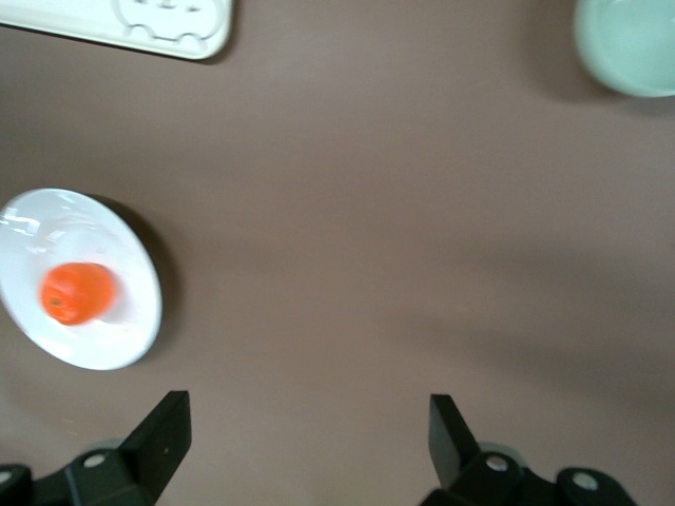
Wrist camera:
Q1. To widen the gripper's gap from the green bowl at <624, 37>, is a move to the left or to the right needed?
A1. left

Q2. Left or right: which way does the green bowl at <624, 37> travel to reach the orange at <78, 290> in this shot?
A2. left

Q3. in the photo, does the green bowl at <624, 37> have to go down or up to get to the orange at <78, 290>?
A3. down

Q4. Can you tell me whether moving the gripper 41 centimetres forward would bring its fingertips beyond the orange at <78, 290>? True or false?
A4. true

